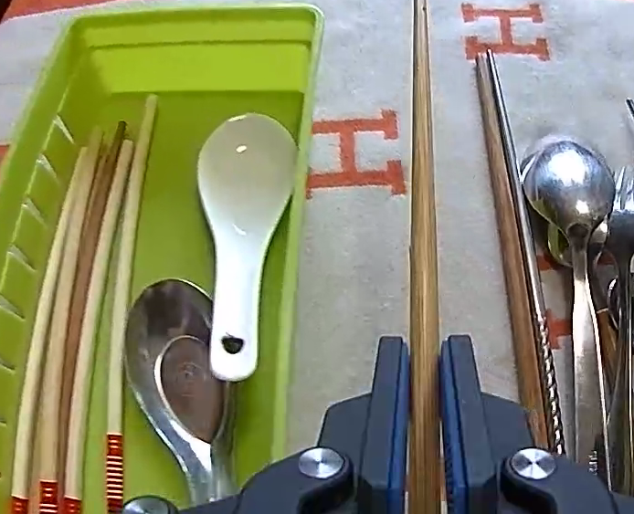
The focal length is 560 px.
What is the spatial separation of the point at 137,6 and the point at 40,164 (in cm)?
13.3

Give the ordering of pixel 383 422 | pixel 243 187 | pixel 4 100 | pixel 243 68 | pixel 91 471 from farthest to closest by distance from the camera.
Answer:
pixel 4 100 > pixel 243 68 > pixel 243 187 > pixel 91 471 > pixel 383 422

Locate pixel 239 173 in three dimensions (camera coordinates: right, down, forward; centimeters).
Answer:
(-3.1, -3.3, 21.9)

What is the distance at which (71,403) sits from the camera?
18.8cm

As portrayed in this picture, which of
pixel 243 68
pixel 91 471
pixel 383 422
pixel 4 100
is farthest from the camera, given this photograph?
pixel 4 100

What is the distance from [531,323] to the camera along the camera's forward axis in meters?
0.20

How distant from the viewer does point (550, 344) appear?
0.19 m

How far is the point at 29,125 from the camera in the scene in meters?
0.20

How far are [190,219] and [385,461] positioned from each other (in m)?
0.16

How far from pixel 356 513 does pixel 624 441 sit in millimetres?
140

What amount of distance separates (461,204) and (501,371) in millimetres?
71

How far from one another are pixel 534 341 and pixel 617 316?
0.114 feet

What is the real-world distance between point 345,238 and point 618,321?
11.1 centimetres

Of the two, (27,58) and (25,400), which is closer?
(25,400)

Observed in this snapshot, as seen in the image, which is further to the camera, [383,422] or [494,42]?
[494,42]

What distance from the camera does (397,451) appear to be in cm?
8.7

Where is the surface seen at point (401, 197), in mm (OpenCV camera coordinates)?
(34, -24, 227)

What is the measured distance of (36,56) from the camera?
277 mm

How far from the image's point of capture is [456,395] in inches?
3.88

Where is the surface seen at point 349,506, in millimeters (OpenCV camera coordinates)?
(4, 38, 79)

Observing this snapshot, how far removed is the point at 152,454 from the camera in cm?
18.4

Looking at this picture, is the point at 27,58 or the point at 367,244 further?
the point at 27,58

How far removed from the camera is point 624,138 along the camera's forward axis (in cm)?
23.6
